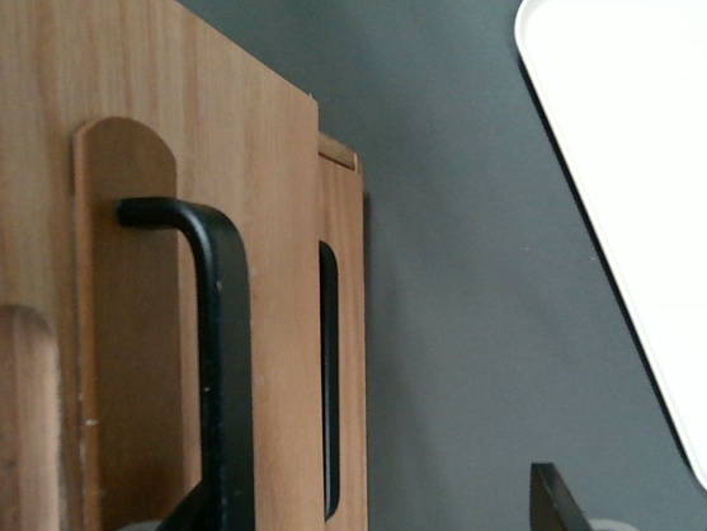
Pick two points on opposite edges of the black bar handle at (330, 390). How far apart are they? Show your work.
Real size ≈ 15.6 cm
Edge pixels: (328, 244), (333, 513)
Apparent size = √((333 − 328)² + (513 − 244)²) = 269 px
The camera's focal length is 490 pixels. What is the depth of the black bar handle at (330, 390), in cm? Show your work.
Depth = focal length × real size ÷ apparent size = 490 × 15.6 ÷ 269 = 28.4 cm
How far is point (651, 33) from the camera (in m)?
0.326
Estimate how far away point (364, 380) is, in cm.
40.1
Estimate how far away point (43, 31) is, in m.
0.128
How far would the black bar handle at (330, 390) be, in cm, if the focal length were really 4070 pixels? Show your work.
Depth = focal length × real size ÷ apparent size = 4070 × 15.6 ÷ 269 = 236.0 cm
